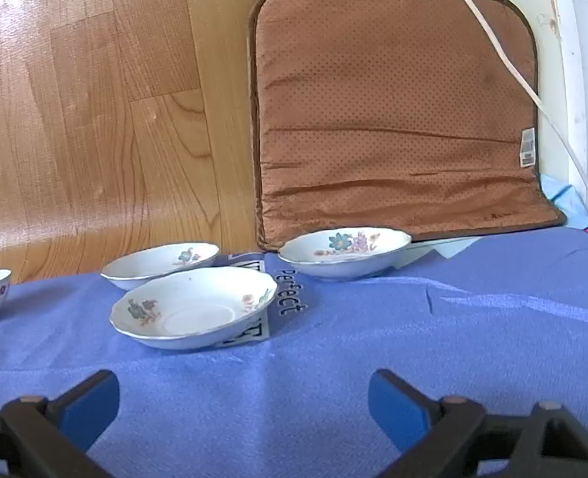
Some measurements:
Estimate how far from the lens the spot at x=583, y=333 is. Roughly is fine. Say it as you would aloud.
Twenty-two centimetres
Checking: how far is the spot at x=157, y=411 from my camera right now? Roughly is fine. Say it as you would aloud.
Twenty-one centimetres
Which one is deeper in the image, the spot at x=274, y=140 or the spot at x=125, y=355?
The spot at x=274, y=140
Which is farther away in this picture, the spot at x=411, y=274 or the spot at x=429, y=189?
The spot at x=429, y=189
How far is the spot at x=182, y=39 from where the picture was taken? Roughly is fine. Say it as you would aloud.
Forty-seven centimetres
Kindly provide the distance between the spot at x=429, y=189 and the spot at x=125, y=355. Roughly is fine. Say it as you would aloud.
Forty centimetres
